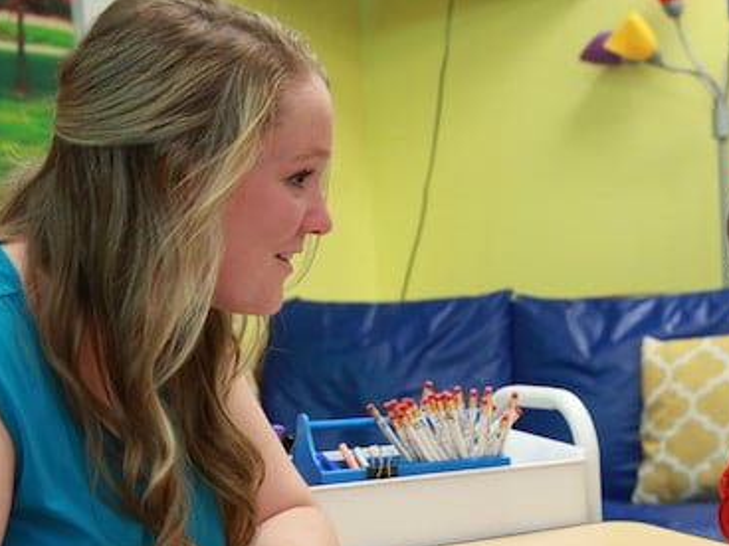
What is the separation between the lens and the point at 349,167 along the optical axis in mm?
4166

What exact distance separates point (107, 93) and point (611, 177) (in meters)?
2.80

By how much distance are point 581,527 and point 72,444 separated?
73 centimetres

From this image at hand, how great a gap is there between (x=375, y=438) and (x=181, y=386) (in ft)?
1.79

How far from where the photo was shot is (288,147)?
1.17 meters

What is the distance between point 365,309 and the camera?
140 inches

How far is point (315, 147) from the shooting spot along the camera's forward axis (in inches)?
46.9

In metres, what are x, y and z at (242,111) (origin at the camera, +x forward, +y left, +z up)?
(1.13, 0.10, 0.13)

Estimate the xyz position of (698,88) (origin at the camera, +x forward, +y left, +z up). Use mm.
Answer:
(3598, -907, 503)

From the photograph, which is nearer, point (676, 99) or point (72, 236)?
point (72, 236)

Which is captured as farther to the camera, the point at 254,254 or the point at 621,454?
the point at 621,454

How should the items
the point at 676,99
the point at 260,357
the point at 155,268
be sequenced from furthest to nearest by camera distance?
the point at 676,99 → the point at 260,357 → the point at 155,268

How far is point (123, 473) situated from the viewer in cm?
110

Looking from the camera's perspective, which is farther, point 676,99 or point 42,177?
point 676,99

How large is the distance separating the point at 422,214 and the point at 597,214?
0.59 meters

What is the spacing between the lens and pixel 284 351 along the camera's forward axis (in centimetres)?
341

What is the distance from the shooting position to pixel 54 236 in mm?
1138

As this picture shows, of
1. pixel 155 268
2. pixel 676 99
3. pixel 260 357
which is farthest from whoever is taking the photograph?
pixel 676 99

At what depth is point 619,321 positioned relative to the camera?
10.9 ft

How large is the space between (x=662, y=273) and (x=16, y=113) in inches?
69.8

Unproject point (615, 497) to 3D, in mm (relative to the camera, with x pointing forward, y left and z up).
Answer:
(3136, -599, -537)

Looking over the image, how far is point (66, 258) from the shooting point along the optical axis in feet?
3.69

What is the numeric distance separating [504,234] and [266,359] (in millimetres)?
934
